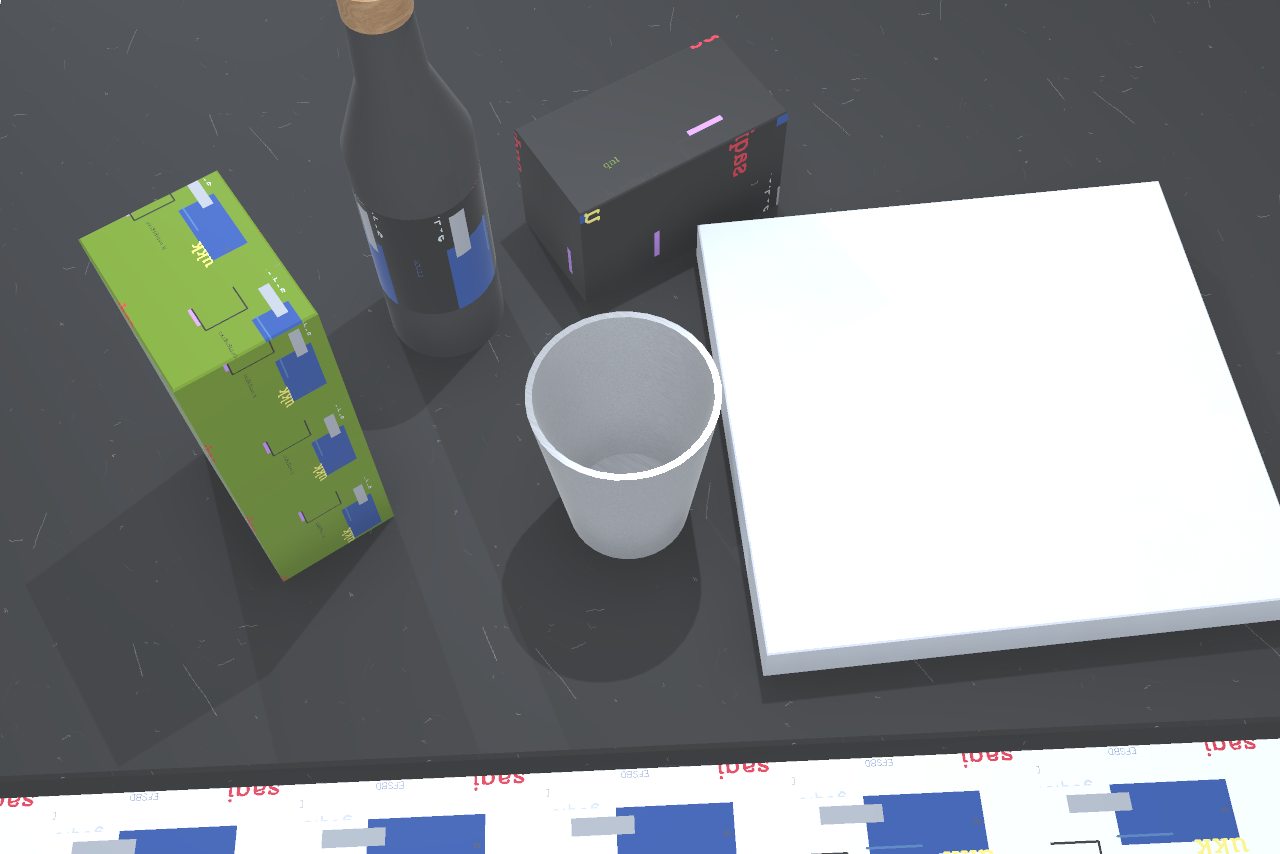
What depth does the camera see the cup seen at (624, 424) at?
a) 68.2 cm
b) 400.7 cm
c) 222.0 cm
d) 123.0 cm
a) 68.2 cm

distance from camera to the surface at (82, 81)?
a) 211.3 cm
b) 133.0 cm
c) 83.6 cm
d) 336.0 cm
c) 83.6 cm

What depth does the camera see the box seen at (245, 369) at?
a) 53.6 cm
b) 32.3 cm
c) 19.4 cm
a) 53.6 cm

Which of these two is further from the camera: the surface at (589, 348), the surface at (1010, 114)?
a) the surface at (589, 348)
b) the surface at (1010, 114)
b) the surface at (1010, 114)

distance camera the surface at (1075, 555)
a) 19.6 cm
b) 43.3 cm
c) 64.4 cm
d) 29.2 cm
c) 64.4 cm

